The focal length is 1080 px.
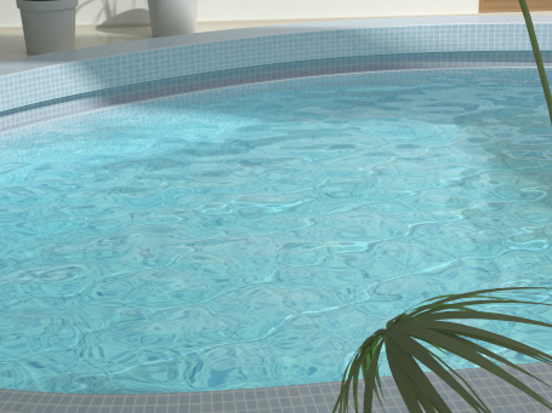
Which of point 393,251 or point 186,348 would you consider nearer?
point 186,348

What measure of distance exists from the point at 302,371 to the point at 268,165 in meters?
2.26

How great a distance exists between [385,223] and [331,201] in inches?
14.7

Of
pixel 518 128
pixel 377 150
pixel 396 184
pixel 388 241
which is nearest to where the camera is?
pixel 388 241

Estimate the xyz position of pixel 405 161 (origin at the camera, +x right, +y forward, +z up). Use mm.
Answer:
(681, 5630, 236)

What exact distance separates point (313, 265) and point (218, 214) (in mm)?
736

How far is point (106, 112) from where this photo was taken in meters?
6.71

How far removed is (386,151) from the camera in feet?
19.0

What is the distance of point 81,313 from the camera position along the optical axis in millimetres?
3893

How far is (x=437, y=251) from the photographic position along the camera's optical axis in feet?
14.5

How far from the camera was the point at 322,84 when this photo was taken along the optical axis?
7.41 metres

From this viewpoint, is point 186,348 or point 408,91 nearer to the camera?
point 186,348

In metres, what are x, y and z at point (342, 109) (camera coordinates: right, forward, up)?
(0.42, 6.71, 0.61)

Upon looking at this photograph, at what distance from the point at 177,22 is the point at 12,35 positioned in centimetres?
125

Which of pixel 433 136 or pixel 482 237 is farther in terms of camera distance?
pixel 433 136

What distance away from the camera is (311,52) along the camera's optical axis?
754 cm

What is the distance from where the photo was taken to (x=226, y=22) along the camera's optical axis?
827cm

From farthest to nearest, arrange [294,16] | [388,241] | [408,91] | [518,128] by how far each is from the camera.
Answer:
[294,16], [408,91], [518,128], [388,241]

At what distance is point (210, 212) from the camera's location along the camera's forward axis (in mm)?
4905

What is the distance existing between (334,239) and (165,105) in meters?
2.59

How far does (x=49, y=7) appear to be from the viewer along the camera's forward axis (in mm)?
7003

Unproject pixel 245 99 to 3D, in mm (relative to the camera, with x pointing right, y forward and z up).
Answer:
(-197, 6983, 696)

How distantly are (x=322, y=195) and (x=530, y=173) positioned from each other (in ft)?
3.65
